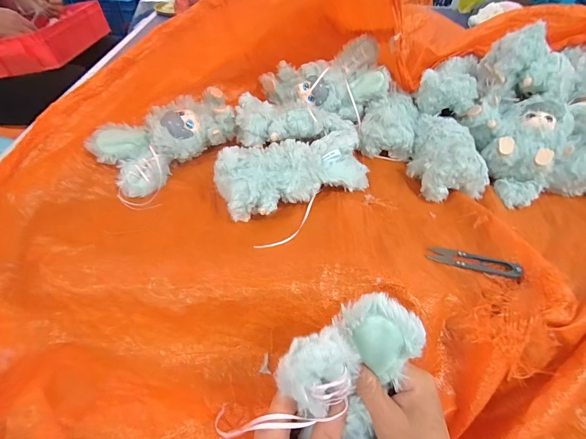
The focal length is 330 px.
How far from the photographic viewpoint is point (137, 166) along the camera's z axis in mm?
474

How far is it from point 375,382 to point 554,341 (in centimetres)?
21.0

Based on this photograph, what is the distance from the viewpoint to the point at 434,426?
0.795 ft

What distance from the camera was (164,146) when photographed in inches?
19.05

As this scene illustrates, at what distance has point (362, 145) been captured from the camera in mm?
547

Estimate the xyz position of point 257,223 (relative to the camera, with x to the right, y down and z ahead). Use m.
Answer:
(-0.048, 0.006, 0.443)

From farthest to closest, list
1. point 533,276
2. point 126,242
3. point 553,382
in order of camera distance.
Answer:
point 126,242, point 533,276, point 553,382

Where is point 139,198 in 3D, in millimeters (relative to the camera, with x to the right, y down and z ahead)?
(-218, -30, 461)

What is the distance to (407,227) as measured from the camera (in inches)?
17.72

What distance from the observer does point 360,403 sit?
10.04 inches

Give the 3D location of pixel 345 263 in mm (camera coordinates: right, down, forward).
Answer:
(60, 51, 377)

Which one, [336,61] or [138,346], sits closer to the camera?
[138,346]

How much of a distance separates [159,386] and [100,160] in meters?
0.313

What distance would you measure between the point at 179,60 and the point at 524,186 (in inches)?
21.26

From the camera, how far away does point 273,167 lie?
435 millimetres

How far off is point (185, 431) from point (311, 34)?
2.320 feet

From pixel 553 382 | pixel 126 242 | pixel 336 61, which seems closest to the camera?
pixel 553 382

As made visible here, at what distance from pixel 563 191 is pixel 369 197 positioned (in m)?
0.304

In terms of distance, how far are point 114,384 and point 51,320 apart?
0.110m

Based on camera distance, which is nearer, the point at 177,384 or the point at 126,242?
the point at 177,384

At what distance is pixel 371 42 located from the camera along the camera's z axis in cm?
56.8

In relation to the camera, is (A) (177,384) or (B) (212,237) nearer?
(A) (177,384)

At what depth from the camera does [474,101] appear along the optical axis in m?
0.545
